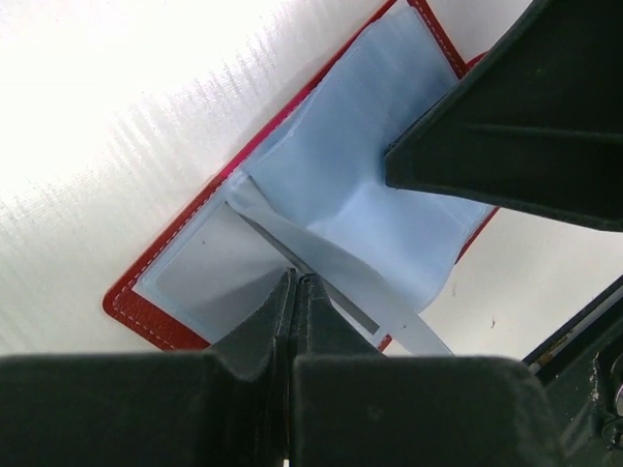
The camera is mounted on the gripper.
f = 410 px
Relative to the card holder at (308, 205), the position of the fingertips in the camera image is lower.
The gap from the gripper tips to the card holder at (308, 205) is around 2.8 centimetres.
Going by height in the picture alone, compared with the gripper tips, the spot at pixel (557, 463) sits lower.
